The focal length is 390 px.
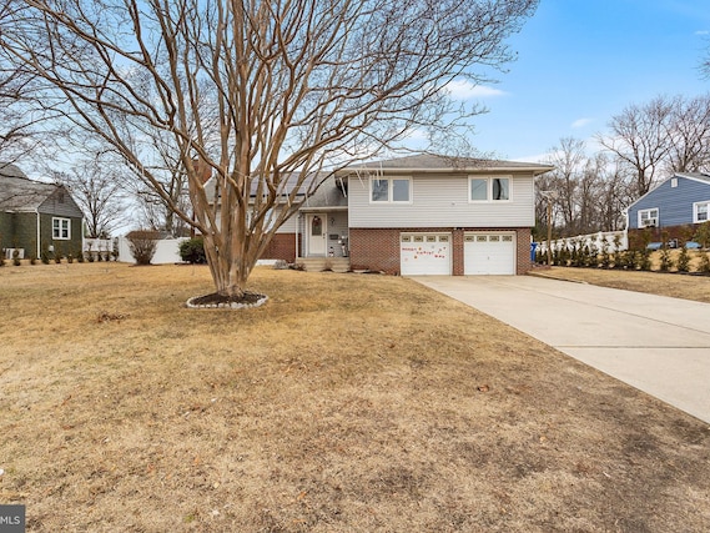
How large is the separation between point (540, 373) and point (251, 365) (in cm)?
301

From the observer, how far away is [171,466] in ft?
7.42

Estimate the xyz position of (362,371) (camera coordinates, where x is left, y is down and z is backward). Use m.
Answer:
(-0.07, 1.08, -3.96)

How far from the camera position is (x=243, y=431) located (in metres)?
2.70

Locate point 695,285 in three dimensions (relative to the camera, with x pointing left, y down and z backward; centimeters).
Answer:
(-918, 51, -1086)

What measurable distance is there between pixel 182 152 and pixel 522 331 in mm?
6136

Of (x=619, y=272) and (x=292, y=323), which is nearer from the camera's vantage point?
(x=292, y=323)

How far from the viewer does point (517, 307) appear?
8.06 m

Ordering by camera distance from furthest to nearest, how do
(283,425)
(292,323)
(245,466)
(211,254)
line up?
(211,254)
(292,323)
(283,425)
(245,466)

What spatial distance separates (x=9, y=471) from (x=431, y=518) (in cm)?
239

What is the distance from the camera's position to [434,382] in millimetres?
3704

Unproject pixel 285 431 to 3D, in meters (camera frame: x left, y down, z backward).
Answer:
(0.50, 1.17, -2.72)

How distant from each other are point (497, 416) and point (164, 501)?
2.36 m

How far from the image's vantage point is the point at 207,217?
24.6 ft

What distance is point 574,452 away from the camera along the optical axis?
8.43 feet

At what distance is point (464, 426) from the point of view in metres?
2.87

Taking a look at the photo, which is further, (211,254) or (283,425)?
(211,254)

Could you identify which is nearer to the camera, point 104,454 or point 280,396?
point 104,454

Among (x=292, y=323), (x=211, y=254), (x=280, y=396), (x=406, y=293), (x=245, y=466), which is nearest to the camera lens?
(x=245, y=466)

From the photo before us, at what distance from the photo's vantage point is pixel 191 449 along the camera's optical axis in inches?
96.1

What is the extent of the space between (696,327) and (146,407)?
7.65 metres

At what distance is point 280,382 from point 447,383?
5.17 ft

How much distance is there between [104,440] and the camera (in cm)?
251
